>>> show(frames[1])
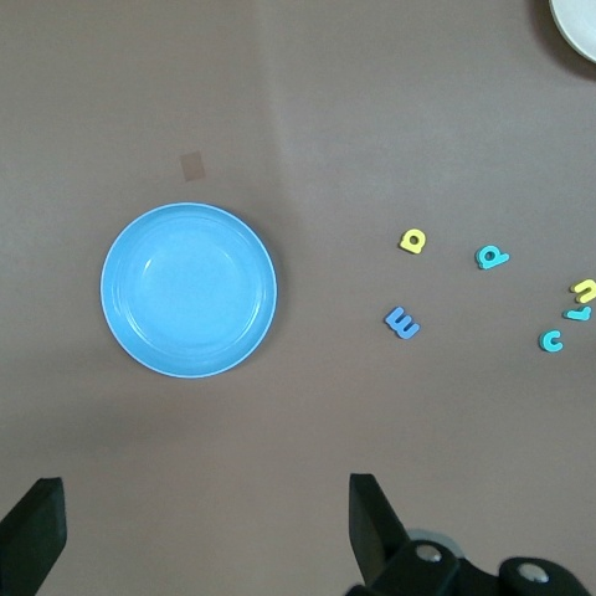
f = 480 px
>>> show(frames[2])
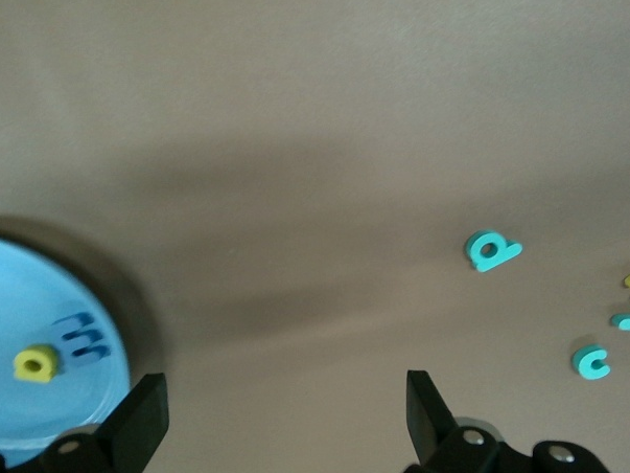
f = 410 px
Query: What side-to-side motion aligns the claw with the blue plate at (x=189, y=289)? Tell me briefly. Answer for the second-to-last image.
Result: 1.9 in to the left, roughly.
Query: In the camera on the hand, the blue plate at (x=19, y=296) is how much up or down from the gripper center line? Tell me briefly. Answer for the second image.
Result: I'd say 0.2 in up.
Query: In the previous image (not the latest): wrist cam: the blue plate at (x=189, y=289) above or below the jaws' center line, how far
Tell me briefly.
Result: Move 1.7 in up.
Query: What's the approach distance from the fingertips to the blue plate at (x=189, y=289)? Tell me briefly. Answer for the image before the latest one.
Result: 15.8 in.
